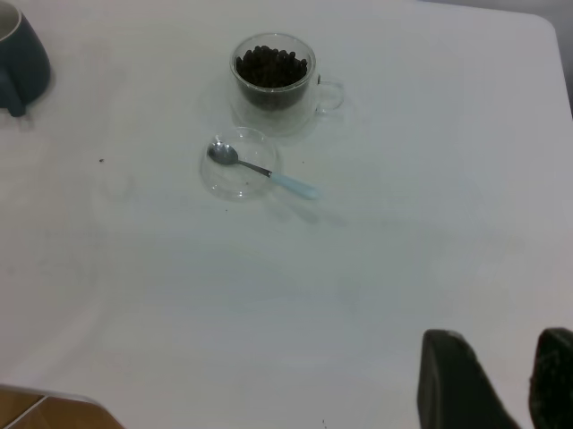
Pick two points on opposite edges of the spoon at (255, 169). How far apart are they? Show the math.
Real span ≈ 12.5 cm
Edges: (209, 146), (311, 199)
Span in pixels = √((311 - 209)² + (199 - 146)²) = 115 px
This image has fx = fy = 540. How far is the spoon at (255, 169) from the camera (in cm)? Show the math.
Depth = focal length · real span / span in pixels = 540 · 12.5 / 115 = 58.7 cm
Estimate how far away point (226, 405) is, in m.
0.45
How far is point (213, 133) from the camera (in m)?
0.60
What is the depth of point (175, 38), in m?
0.68
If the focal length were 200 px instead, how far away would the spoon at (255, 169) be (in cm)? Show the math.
Depth = focal length · real span / span in pixels = 200 · 12.5 / 115 = 21.7 cm
